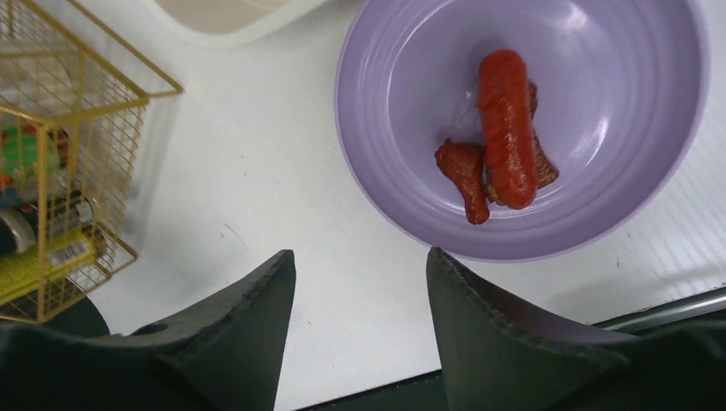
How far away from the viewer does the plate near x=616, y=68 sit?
Looking through the camera, the plate near x=616, y=68 is about 203 mm away.

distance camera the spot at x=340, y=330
Relative to the camera, the spot at x=340, y=330 sits at a depth of 384 mm.

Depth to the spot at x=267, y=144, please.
The z-distance from the camera to the spot at x=267, y=144 is 317 mm.

